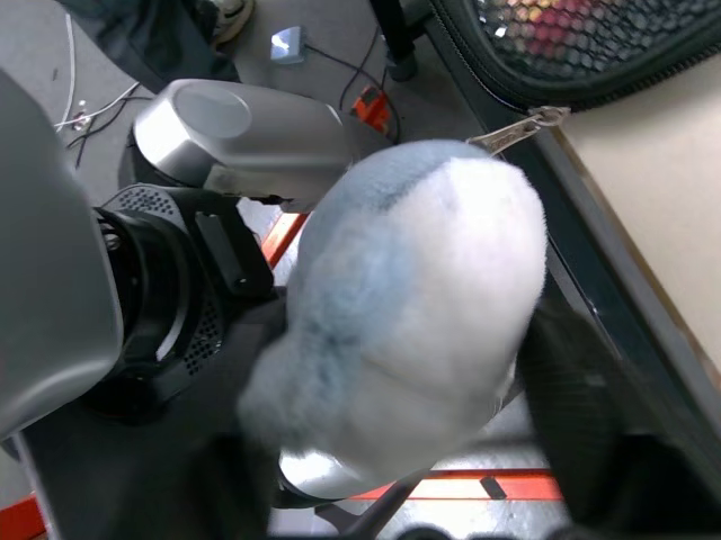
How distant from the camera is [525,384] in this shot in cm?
7.9

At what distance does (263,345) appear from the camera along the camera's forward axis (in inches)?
2.91

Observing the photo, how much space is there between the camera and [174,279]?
0.17 m

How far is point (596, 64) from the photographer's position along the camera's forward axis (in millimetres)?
151

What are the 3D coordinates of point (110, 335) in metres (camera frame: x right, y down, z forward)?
(-0.070, 0.018, 0.124)

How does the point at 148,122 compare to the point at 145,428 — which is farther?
the point at 148,122

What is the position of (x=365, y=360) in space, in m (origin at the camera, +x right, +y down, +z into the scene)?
(0.001, 0.014, 0.070)

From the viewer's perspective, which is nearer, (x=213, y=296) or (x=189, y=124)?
(x=213, y=296)

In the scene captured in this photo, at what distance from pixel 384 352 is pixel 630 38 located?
0.15 m

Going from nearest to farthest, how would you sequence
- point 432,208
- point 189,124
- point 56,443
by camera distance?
point 432,208
point 56,443
point 189,124

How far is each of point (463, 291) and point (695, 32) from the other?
14.1cm

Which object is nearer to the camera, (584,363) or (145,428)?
(584,363)

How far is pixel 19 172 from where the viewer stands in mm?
107

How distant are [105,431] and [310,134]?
265 mm

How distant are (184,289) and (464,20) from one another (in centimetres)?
16.6

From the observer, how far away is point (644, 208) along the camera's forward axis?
0.504ft

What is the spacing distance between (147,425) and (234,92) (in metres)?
0.24

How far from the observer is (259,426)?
0.07 meters

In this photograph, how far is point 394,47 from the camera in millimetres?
959

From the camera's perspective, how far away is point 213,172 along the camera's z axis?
0.29 meters

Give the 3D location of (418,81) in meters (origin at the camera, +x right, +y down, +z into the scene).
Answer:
(0.139, -0.431, 0.995)

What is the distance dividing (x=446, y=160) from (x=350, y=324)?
3.4 centimetres

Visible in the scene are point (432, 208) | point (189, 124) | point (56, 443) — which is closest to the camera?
point (432, 208)
